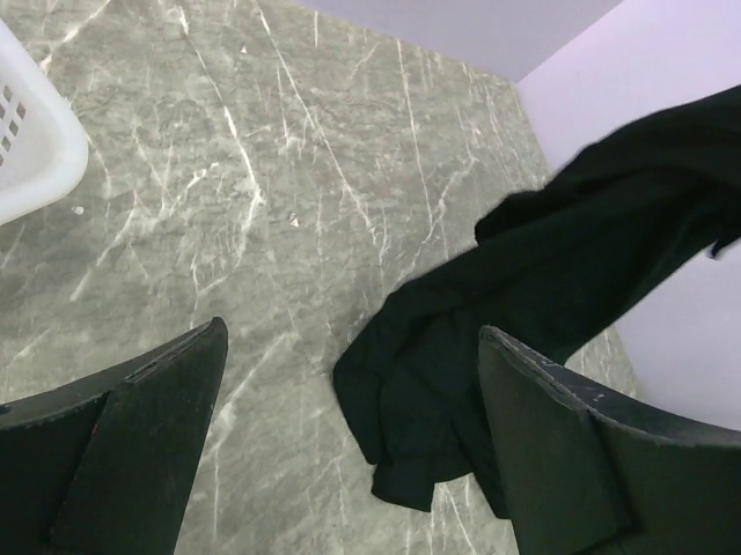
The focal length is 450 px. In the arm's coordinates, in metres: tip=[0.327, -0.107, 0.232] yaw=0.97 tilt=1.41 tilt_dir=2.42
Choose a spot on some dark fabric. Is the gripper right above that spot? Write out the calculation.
Dark fabric: pixel (408, 413)
Where the gripper would land: (167, 426)
Offset right in the image ≈ 0.197 m
Offset up in the image ≈ 0.032 m
Image right, in the arm's axes = (cos(yaw), sin(yaw)) = (cos(0.97), sin(0.97)) = (0.565, 0.825)
Image up, in the arm's axes = (-sin(yaw), cos(yaw)) = (-0.825, 0.565)
Move = offset right × image right + offset up × image up = 0.197 × (0.565, 0.825) + 0.032 × (-0.825, 0.565) = (0.085, 0.181) m
Goal = tip + move = (0.327, -0.107) + (0.085, 0.181) = (0.412, 0.074) m
Length of the move = √(0.085² + 0.181²) = 0.200 m
Lined up (within 0.02 m)? 0.200 ≥ 0.02, so no
